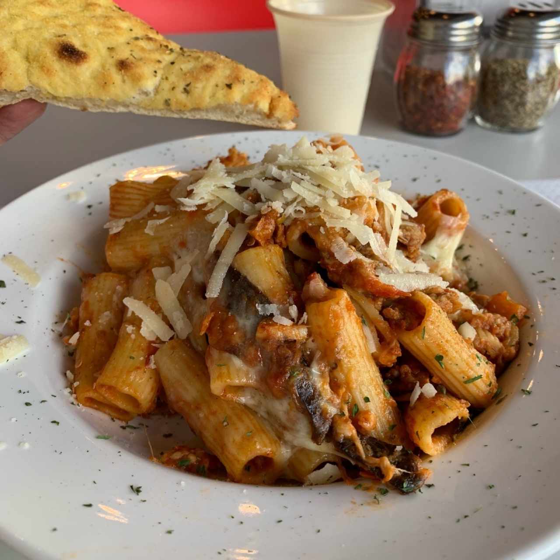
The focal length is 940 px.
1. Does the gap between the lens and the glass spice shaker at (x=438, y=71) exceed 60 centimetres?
Yes.
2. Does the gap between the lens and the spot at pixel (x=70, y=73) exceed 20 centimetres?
Yes.
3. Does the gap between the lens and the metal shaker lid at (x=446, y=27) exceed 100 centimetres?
No.
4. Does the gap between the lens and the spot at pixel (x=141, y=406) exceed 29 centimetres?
Yes.
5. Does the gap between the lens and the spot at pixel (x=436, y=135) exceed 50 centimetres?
Yes.
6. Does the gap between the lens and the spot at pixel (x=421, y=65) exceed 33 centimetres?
Yes.
